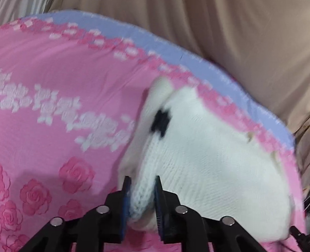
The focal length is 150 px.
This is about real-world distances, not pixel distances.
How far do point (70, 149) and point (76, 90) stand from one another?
0.098m

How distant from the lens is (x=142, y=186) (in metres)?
0.113

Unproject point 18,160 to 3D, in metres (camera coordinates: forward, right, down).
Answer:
(0.109, -0.137, 0.031)

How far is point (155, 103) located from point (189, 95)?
0.074 meters

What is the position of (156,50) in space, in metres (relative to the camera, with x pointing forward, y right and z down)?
(0.428, 0.008, -0.227)

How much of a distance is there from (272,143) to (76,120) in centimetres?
66.2

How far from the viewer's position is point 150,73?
1.079 feet

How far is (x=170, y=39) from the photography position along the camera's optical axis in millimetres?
610

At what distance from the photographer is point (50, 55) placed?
0.734 ft

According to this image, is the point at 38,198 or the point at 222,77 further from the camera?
the point at 222,77

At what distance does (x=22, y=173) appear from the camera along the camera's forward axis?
4.10 inches

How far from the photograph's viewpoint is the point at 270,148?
45.1 centimetres

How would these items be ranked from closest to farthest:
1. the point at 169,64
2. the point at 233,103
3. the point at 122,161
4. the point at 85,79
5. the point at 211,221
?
the point at 211,221 → the point at 122,161 → the point at 85,79 → the point at 169,64 → the point at 233,103

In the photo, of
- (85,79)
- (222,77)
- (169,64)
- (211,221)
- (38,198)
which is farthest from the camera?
(222,77)

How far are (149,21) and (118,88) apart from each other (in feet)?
1.621

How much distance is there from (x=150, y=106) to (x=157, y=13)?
0.529 meters

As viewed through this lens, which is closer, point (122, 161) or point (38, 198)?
point (38, 198)

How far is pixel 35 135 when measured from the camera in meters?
0.135

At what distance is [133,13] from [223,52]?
0.405m

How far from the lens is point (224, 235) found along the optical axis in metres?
0.056

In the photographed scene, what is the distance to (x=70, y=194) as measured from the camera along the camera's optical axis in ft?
0.397

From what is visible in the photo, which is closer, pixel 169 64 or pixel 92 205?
pixel 92 205

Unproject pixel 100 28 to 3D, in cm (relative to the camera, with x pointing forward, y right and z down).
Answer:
(37.9, -15.4, -29.9)
